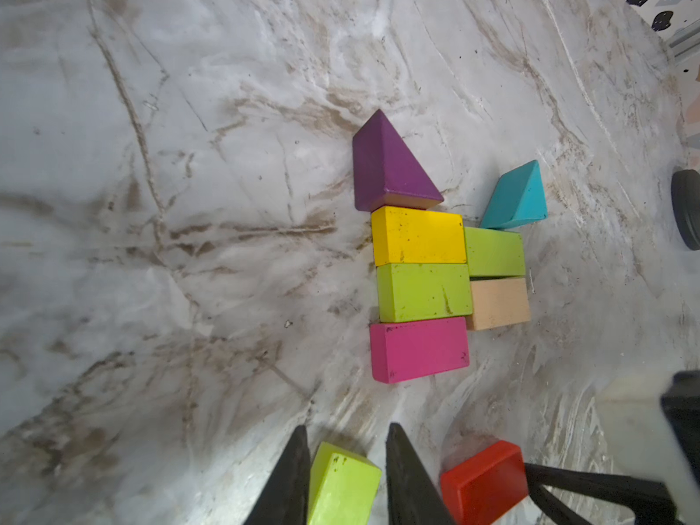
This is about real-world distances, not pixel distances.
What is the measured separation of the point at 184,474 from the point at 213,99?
0.152 metres

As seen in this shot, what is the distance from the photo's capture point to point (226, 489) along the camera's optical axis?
119 mm

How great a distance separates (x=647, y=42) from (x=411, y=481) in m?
0.694

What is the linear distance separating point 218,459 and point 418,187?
148mm

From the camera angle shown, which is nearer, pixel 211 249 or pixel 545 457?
pixel 211 249

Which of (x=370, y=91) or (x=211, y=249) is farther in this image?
(x=370, y=91)

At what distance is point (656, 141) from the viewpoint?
0.431 meters

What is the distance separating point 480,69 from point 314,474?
292 mm

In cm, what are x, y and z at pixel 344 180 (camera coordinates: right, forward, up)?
(-0.3, 16.8, 4.3)

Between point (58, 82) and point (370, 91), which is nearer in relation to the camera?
point (58, 82)

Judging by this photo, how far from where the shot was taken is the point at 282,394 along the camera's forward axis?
0.445 ft

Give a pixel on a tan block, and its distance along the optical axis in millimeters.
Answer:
[499, 302], 196 millimeters

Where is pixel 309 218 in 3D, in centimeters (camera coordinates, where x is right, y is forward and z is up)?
(-2.1, 15.5, 2.1)

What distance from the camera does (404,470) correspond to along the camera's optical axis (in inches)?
2.83

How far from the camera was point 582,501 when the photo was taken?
0.772 feet

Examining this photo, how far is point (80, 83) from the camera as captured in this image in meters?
0.117

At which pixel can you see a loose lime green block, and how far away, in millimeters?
(342, 488), 128 millimeters

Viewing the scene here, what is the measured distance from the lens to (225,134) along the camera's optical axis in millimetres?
141

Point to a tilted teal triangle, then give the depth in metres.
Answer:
(517,197), 0.205 metres

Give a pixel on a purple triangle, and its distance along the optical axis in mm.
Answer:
(386, 167), 147 mm

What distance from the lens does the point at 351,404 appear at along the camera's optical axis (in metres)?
0.151
